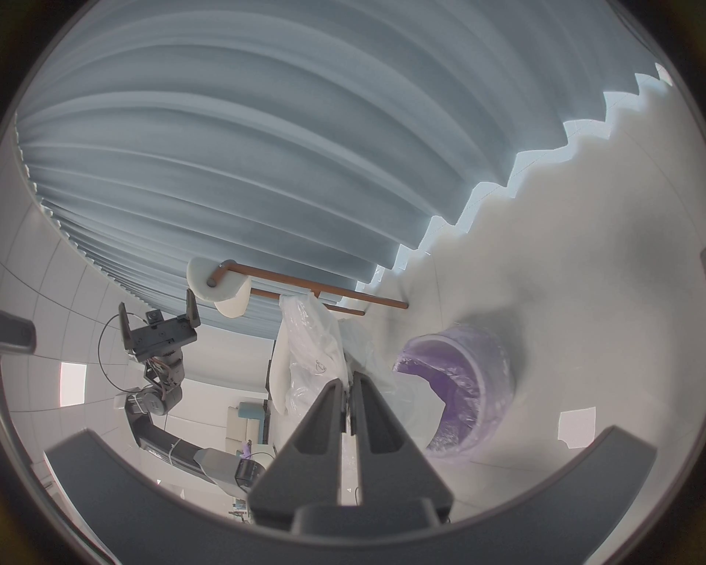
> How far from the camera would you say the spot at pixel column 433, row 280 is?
67.4 cm.
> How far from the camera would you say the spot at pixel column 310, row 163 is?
49.2 cm.
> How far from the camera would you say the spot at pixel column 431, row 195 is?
51.2 cm.
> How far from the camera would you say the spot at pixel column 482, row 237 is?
52.0 cm.
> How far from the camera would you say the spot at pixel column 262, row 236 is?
77.1 cm.
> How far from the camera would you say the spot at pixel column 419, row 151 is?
43.8 cm.
